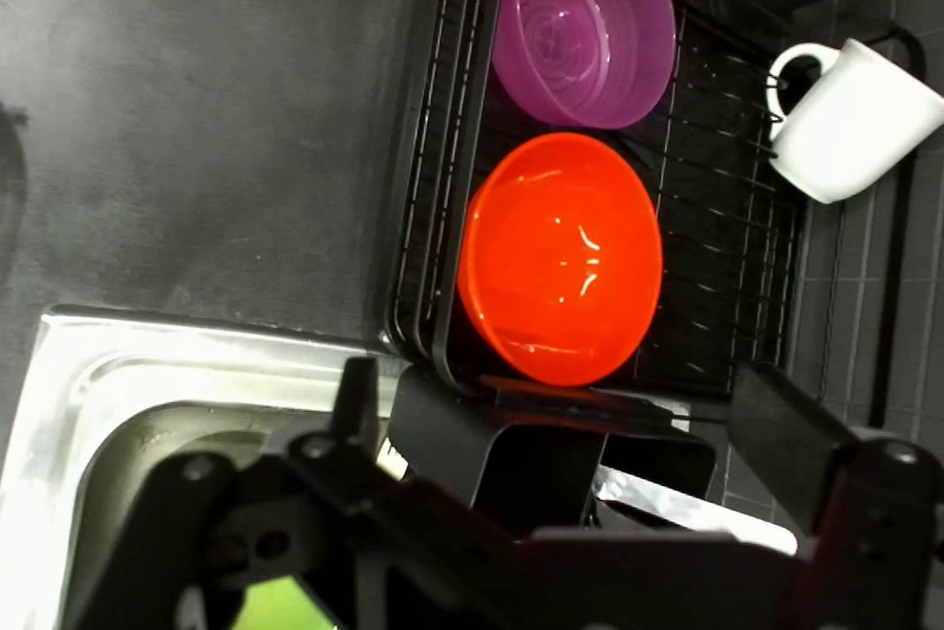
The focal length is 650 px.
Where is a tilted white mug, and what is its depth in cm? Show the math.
Position in the image: (862, 121)
Endpoints: (792, 46), (890, 169)
Size in the image = sqrt((890 - 792)^2 + (169 - 46)^2) = 157 px
Actual size ≈ 11.8 cm
Depth = focal length * actual size / size in the image = 650 * 11.8 / 157 = 48.9 cm
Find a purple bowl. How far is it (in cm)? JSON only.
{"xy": [592, 59], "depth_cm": 41.8}
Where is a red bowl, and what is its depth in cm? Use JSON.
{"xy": [562, 258], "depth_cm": 40.3}
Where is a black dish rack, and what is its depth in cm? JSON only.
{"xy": [706, 285], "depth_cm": 49.5}
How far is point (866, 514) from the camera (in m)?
0.091
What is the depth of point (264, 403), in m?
0.364
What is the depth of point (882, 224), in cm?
51.4
